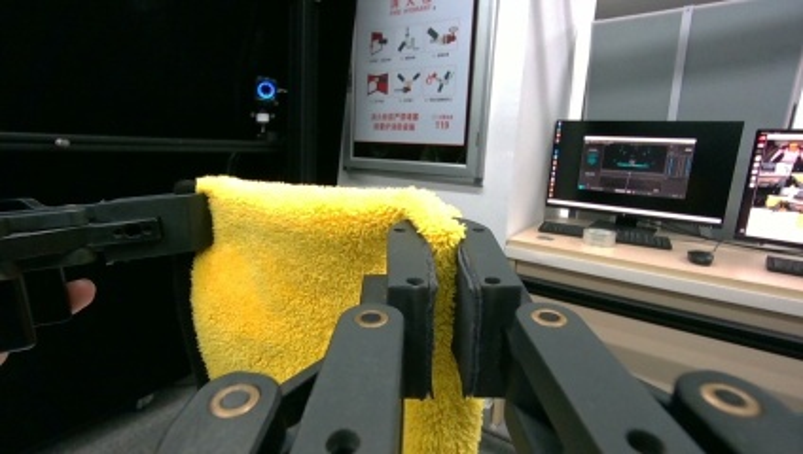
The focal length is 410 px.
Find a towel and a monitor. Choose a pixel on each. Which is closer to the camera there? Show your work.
Towel: at (294, 252), depth ≈ 14.7 cm
Monitor: at (637, 171), depth ≈ 151.1 cm
Comparison: 14.7 < 151.1
Closer to the camera: towel
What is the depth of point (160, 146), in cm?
119.0
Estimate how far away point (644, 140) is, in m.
1.487
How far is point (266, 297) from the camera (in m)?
0.162
